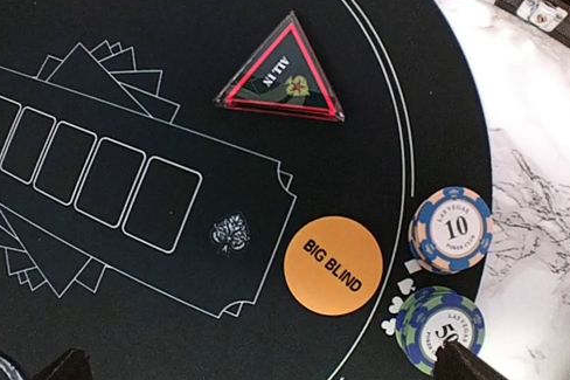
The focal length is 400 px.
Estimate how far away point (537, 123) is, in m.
0.197
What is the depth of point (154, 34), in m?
0.234
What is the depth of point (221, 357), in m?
0.193
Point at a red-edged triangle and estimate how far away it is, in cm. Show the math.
Position in the image: (284, 81)
Endpoints: (231, 109), (319, 65)
Size in pixels = √((319 - 231)² + (109 - 65)²) = 98 px
True size ≈ 5.3 cm
Depth = focal length × true size / size in pixels = 400 × 5.3 / 98 = 21.6 cm
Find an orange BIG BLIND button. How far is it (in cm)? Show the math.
Position in the image: (333, 256)
Endpoints: (333, 216), (333, 315)
Size in pixels = 315 - 216 = 99 px
True size ≈ 4.9 cm
Depth = focal length × true size / size in pixels = 400 × 4.9 / 99 = 19.8 cm
